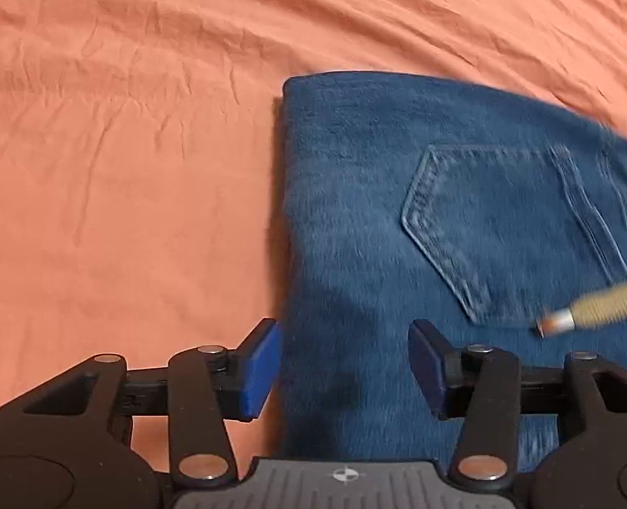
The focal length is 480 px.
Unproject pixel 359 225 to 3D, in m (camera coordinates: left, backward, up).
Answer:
(-0.022, -0.224, 0.014)

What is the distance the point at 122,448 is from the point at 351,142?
218mm

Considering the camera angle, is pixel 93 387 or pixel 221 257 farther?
pixel 221 257

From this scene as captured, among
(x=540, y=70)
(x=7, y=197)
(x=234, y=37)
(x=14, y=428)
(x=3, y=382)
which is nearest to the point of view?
(x=14, y=428)

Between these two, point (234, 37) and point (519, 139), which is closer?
point (519, 139)

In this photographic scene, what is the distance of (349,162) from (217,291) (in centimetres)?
9.6

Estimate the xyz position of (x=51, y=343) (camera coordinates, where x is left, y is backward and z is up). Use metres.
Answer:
(0.129, -0.206, -0.046)

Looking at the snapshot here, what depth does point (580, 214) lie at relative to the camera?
0.261m

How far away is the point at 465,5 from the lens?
1.523ft

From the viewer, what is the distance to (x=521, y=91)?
15.34 inches

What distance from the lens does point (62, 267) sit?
0.738 feet

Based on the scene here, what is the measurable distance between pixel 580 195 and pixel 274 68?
9.23 inches

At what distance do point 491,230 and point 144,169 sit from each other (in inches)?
7.89

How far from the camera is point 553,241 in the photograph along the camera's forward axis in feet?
0.808

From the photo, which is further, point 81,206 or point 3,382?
point 81,206

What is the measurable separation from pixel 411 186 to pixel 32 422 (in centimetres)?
21.3

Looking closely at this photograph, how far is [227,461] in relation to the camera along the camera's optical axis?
0.216 feet

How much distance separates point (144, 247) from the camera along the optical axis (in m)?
0.241

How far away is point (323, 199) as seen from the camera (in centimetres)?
23.1

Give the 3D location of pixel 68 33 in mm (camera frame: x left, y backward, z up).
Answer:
(193, -303, 165)

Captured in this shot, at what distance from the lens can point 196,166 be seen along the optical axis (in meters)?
0.274

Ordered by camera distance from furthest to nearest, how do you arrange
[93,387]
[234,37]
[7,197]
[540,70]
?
[540,70] > [234,37] > [7,197] > [93,387]

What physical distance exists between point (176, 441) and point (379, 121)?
0.761 ft
